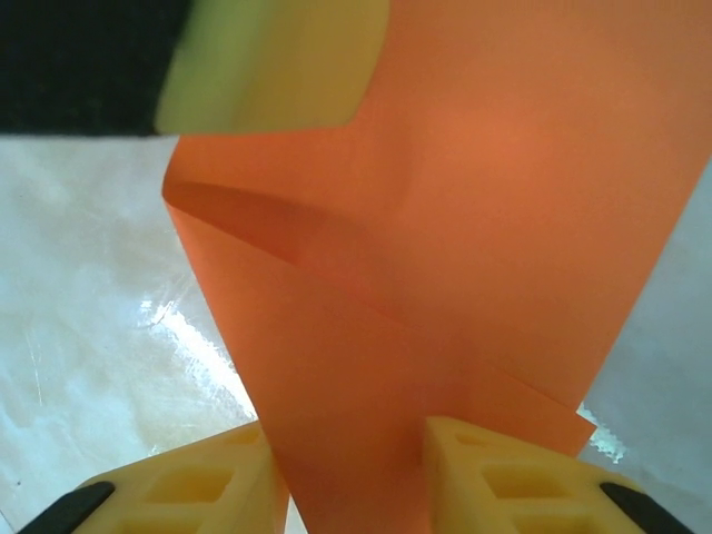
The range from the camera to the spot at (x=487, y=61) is 0.089 m.
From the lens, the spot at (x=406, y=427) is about 0.091 m away.
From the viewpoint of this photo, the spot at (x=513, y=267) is 0.093 m away.
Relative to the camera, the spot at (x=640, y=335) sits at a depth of 0.091 m.
